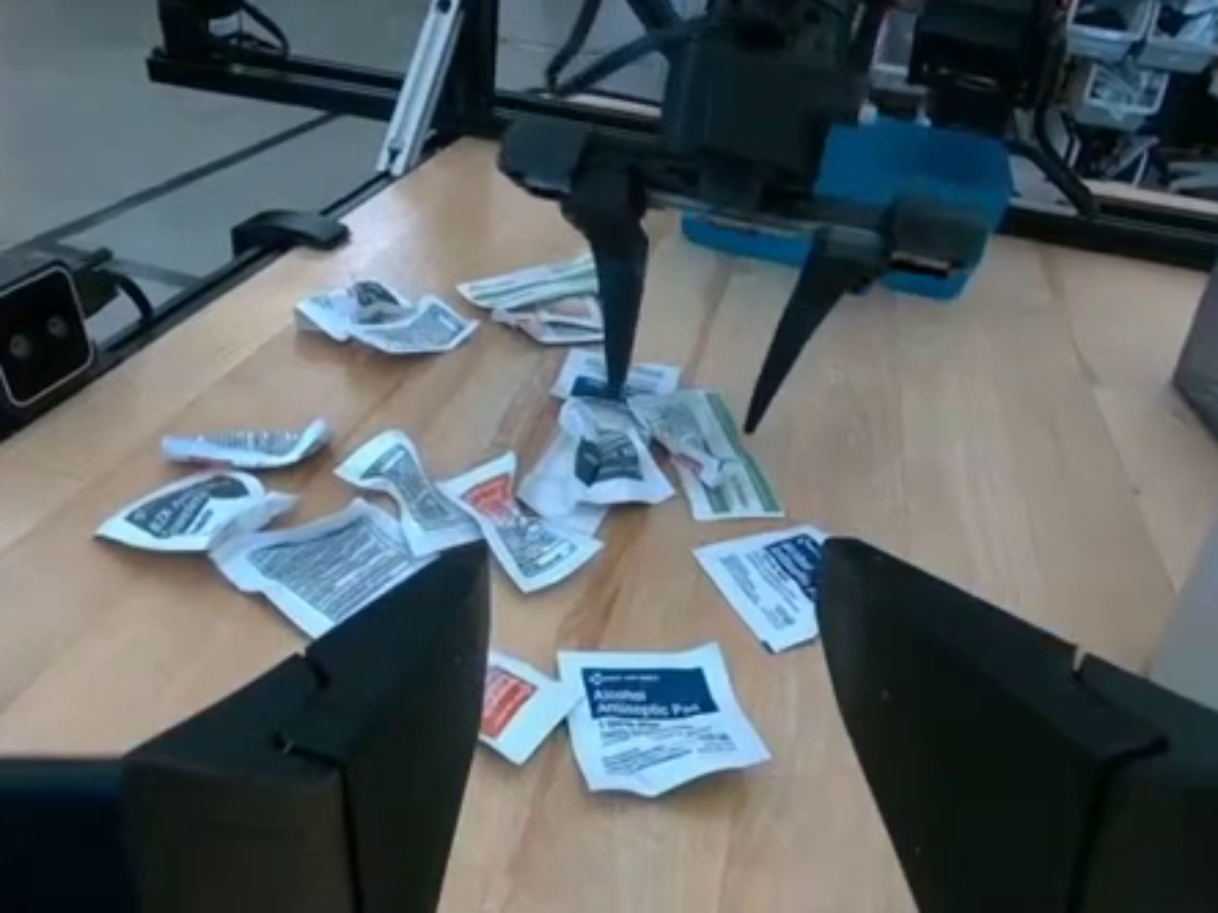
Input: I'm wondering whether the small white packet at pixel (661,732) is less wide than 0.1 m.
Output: Yes.
